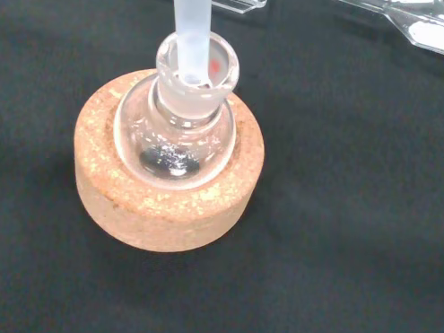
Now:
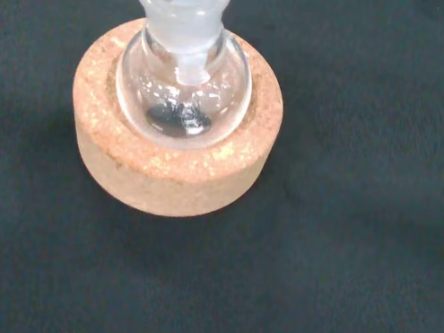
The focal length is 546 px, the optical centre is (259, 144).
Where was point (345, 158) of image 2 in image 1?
[323, 196]
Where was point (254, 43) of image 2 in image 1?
[238, 92]
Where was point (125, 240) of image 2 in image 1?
[119, 274]
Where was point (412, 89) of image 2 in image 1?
[383, 131]
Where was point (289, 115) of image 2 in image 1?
[270, 156]
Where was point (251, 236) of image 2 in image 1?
[236, 270]
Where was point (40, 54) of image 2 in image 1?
[42, 103]
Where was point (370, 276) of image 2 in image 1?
[345, 306]
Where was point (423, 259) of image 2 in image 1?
[394, 290]
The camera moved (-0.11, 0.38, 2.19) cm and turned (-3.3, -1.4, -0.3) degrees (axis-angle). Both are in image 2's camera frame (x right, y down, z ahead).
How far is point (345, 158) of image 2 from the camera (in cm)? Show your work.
In image 1: (323, 196)
Lens distortion: small
Without the rotation = (323, 196) rotated by (3.3, 1.4, 0.3) degrees = (336, 165)
Parallax in x = 336 - 345 = -9 px, too small to triangulate
Estimated depth ≈ 24.4 cm
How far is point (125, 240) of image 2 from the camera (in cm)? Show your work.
In image 1: (119, 274)
Lens distortion: small
Without the rotation = (119, 274) rotated by (3.3, 1.4, 0.3) degrees = (134, 240)
Parallax in x = 134 - 125 = 9 px, too small to triangulate
Estimated depth ≈ 20.1 cm
